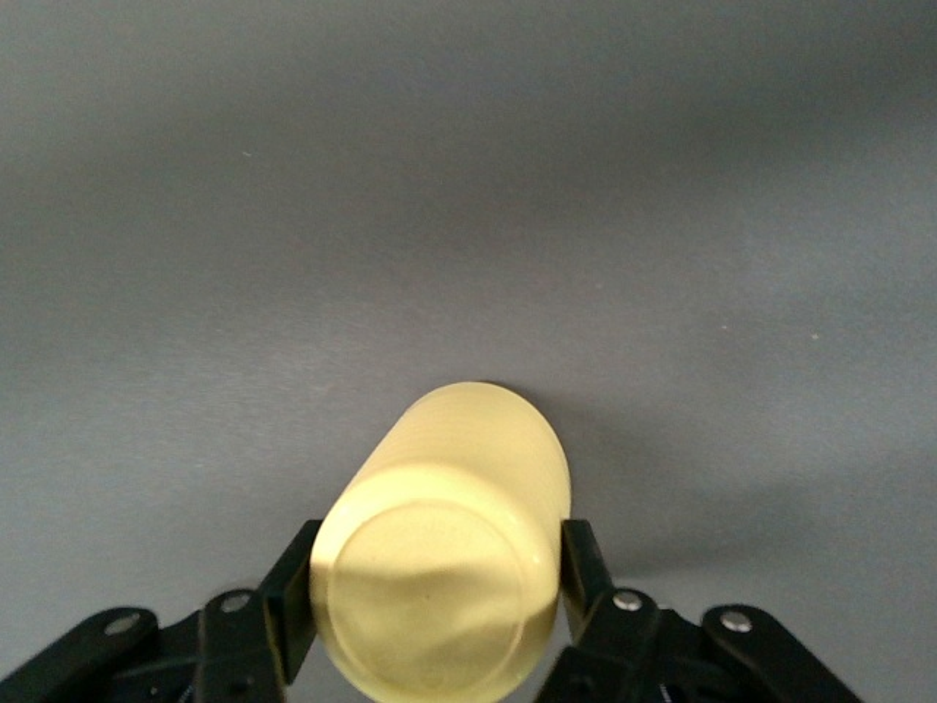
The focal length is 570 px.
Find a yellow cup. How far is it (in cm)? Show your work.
Pixel: (434, 585)
Edge pixels: (321, 527), (558, 560)
Size in the image = √((558 − 321)² + (560 − 527)²) = 239 px
Actual size ≈ 5.4 cm
Distance = focal length × actual size ÷ size in the image = 570 × 5.4 ÷ 239 = 12.9 cm
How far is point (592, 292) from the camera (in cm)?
19.9
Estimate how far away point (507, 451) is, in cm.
14.9
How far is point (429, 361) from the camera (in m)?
0.207
